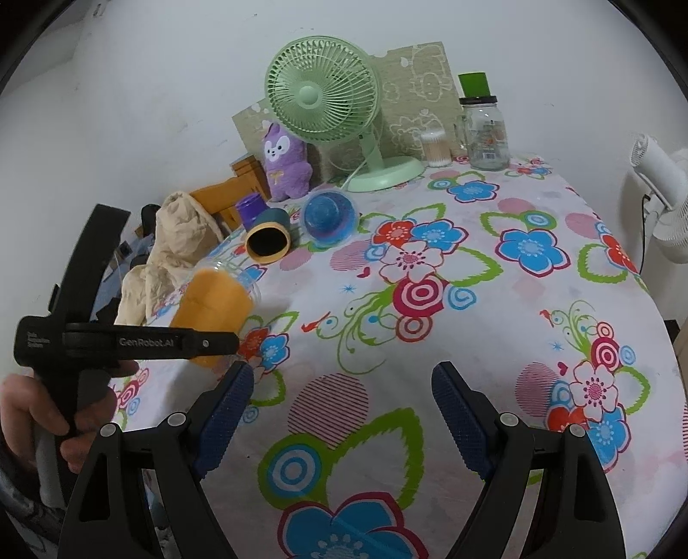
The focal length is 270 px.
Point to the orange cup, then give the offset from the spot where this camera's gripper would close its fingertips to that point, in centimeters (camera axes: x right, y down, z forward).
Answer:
(212,303), offset (-10.4, -2.9, 6.5)

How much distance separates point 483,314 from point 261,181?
71.2 centimetres

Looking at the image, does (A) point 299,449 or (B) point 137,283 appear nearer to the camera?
(A) point 299,449

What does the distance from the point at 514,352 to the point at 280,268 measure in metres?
0.297

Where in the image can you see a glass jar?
[483,123]

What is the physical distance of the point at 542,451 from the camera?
53 millimetres

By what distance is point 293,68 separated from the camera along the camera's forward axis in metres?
0.323

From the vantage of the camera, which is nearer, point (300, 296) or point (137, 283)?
point (300, 296)

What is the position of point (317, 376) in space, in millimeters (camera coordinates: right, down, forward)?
(-18, 63, 196)

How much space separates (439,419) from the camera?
139 millimetres

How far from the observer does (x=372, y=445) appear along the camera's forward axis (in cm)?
14.1

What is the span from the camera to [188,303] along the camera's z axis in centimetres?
19.3

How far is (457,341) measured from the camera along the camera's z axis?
176mm

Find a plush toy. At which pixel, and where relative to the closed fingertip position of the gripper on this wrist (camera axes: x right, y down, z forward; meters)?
(285, 161), offset (-0.136, -0.355, 0.442)

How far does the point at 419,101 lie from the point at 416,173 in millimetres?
196

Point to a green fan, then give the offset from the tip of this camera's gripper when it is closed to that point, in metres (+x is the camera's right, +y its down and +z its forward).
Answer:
(330,116), offset (-0.019, -0.330, 0.238)

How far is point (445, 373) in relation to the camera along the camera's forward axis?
101 millimetres

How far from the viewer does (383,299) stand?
23.7cm

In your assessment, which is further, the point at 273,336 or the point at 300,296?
the point at 300,296

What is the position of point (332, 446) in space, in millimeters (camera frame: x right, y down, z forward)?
(-6, 96, 149)

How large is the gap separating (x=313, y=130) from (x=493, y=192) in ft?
1.045
